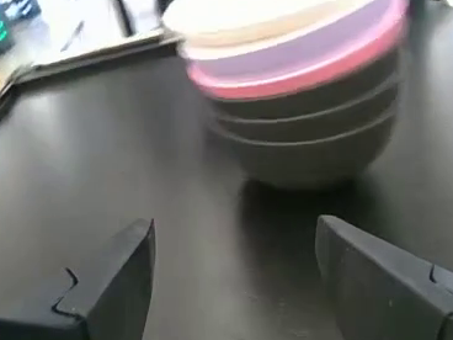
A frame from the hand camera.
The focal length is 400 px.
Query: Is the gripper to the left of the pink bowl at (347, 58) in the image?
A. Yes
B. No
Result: A. Yes
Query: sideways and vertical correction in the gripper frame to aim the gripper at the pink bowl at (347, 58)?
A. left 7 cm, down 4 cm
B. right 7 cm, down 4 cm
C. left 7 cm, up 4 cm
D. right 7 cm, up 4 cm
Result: D. right 7 cm, up 4 cm
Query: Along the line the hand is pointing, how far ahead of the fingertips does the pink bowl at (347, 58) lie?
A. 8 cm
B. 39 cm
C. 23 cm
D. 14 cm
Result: D. 14 cm
